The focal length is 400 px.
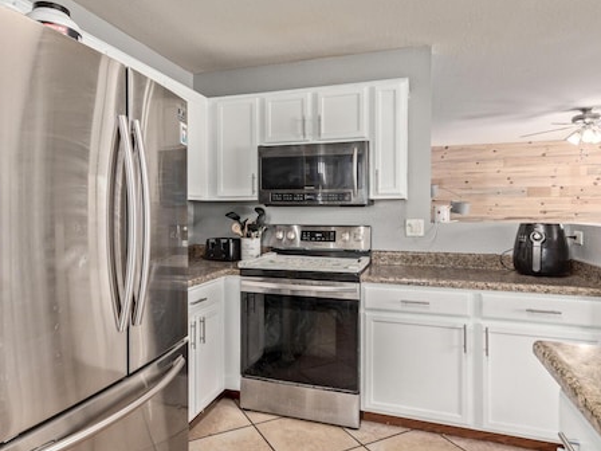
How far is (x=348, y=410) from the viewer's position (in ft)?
7.68

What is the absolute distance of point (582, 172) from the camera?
6.15 metres

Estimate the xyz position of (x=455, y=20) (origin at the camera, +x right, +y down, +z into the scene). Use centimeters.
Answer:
(93, -124, 243)

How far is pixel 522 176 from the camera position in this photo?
6340mm

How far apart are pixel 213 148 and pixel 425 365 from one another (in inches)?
79.3

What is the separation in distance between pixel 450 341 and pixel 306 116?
5.43 ft

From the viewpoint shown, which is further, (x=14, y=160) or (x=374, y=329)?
(x=374, y=329)

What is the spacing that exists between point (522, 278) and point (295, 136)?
5.35ft

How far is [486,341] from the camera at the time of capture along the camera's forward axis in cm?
221

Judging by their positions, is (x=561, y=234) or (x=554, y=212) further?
(x=554, y=212)

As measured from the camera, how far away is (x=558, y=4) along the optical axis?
2.27 meters

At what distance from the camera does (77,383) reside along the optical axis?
3.76 ft

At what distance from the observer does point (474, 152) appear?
6545 millimetres

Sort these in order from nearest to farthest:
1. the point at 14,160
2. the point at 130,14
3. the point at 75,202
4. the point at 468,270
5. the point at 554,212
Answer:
the point at 14,160 < the point at 75,202 < the point at 130,14 < the point at 468,270 < the point at 554,212

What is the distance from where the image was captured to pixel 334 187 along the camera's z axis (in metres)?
2.66

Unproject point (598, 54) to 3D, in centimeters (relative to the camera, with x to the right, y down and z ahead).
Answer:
(220, -127, 304)

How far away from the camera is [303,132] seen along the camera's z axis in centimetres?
274

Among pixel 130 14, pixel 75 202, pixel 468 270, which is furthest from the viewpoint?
pixel 468 270

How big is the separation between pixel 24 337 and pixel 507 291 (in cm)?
215

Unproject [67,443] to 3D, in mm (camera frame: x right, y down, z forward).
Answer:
(-650, 606, 1102)

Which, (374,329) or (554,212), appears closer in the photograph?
(374,329)

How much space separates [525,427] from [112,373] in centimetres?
206

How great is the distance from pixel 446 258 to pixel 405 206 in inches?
17.4
